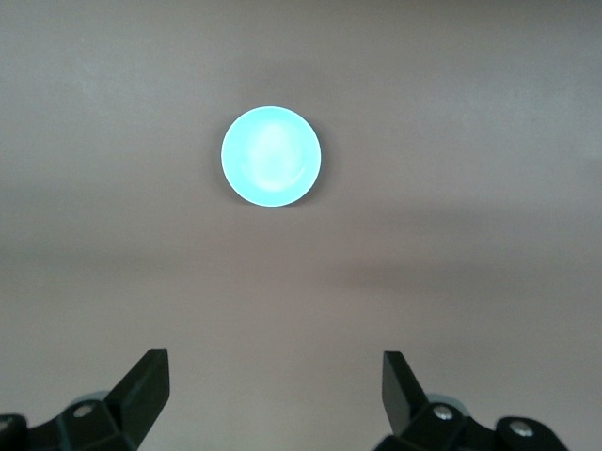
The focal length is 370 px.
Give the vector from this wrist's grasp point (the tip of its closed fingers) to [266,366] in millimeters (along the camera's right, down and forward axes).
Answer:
(-45, 155, 392)

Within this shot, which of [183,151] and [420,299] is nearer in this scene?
[183,151]

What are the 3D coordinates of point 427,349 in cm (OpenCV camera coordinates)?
(18.9, 18.8, 55.2)

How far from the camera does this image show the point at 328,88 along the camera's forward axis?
461 millimetres

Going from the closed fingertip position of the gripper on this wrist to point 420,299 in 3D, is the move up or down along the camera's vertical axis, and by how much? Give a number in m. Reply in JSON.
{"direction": "down", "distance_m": 0.046}

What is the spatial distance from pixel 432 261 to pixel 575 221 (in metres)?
0.208

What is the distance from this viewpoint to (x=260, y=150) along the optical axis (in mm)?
469

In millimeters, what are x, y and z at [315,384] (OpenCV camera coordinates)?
(19, 246, 564)

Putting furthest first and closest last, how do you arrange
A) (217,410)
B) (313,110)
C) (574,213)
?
(217,410)
(574,213)
(313,110)

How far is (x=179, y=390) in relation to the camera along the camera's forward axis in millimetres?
563

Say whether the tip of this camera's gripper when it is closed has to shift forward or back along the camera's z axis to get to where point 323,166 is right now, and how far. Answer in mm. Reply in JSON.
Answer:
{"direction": "forward", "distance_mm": 322}

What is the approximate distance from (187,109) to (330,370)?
42.8 centimetres

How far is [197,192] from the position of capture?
490 millimetres

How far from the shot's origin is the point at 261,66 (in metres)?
0.454

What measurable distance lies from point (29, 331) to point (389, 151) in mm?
582

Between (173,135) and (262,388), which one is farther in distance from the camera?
(262,388)

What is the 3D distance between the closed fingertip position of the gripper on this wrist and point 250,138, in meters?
0.346

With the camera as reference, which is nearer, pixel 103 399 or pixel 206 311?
pixel 103 399

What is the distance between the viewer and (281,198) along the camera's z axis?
46.6cm

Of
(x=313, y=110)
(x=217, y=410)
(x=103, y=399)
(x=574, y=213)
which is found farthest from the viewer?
(x=217, y=410)

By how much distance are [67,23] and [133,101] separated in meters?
0.115

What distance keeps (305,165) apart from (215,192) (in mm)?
126

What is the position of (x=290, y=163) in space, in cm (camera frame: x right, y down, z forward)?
(-1.7, -8.2, 47.5)

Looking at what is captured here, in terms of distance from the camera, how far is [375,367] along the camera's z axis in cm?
55.8

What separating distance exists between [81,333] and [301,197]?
1.265ft

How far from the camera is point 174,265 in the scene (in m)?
0.514

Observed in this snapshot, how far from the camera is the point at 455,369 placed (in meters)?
0.561
